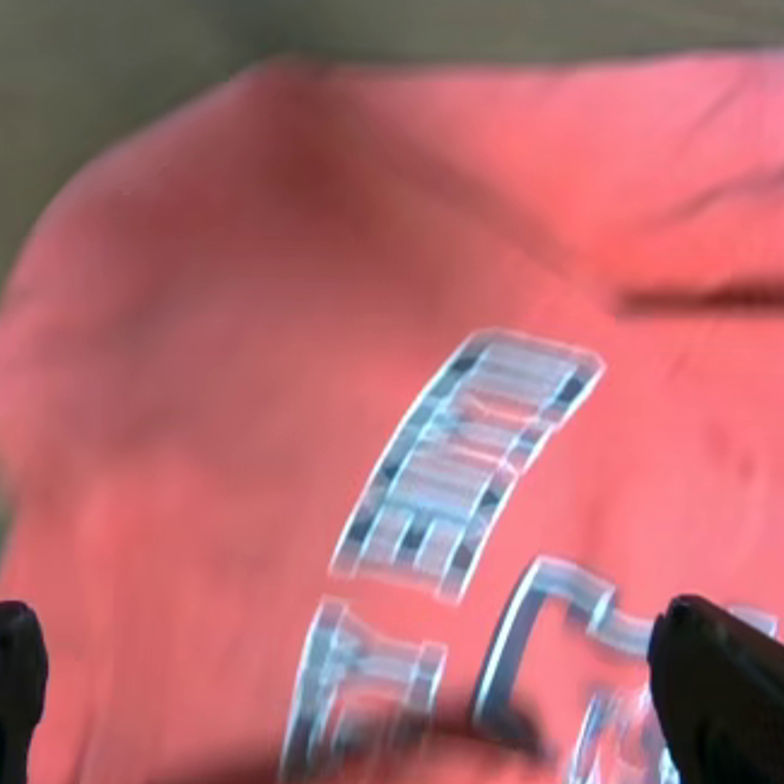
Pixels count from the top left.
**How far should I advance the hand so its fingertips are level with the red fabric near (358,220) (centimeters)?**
19.9cm

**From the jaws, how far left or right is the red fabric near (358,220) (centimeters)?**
0.3cm right

